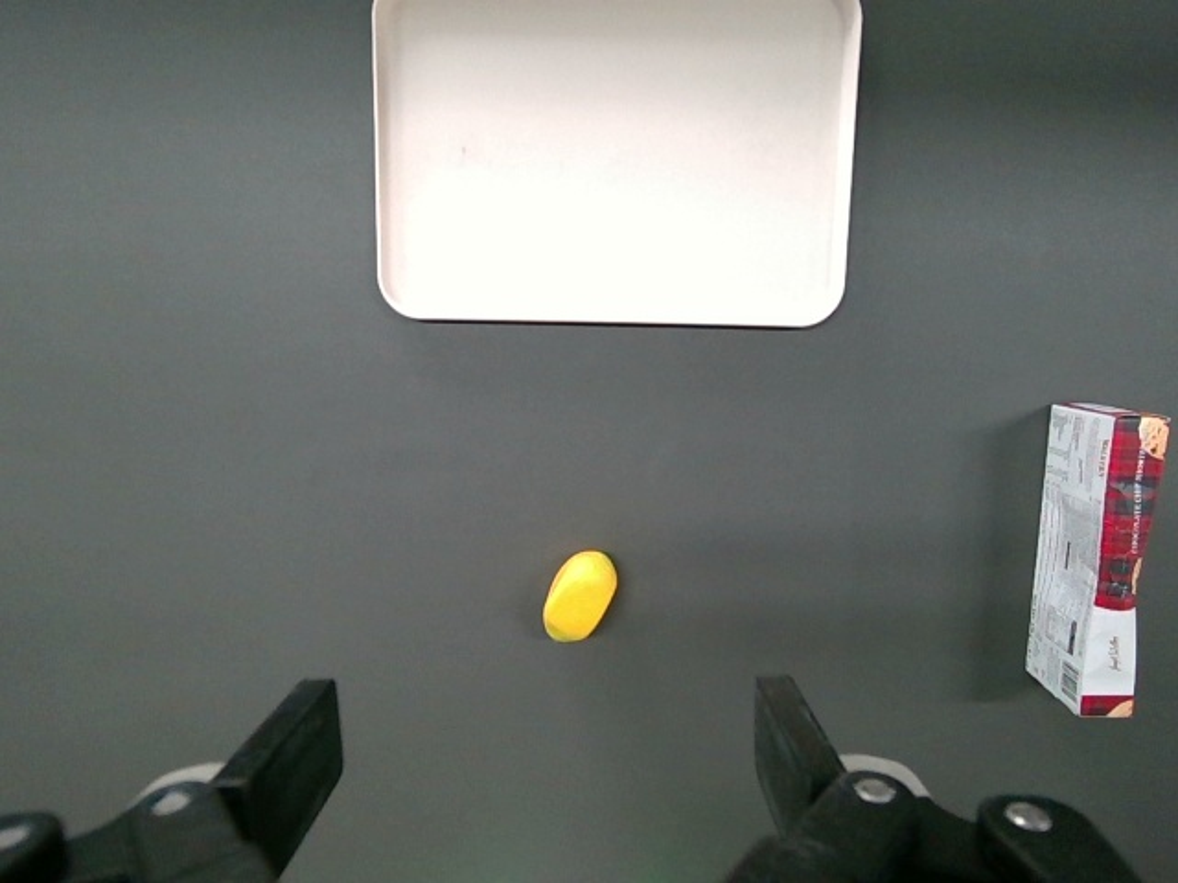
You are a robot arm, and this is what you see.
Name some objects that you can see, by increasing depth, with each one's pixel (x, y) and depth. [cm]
red white cookie box: [1105, 466], 51.9 cm
white tray: [540, 160], 57.2 cm
yellow mango: [580, 593], 58.5 cm

